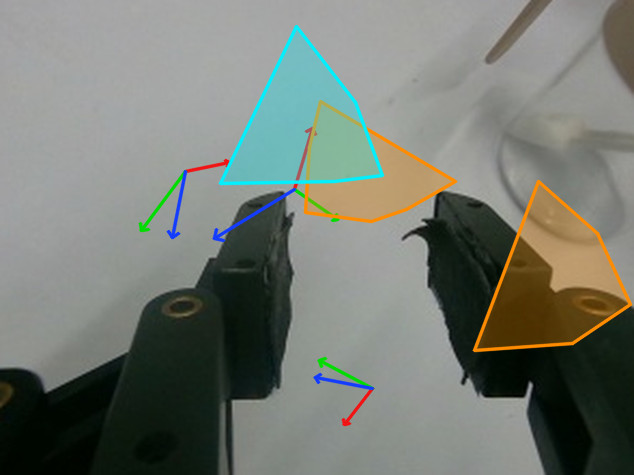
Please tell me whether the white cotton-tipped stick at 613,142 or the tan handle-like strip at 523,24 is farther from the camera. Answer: The farther one is the tan handle-like strip.
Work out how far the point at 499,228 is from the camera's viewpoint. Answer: About 90 mm from the camera.
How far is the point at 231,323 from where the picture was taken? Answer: Looks like 79 mm.
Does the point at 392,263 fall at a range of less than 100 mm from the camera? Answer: no
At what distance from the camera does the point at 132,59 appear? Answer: The depth is 214 mm.
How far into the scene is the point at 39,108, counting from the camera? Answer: Roughly 193 mm.
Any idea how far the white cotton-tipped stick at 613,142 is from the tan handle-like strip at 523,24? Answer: roughly 77 mm
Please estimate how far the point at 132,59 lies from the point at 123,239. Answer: About 91 mm.
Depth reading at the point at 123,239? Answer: I'd say 176 mm.
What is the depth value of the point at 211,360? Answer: Depth: 63 mm.
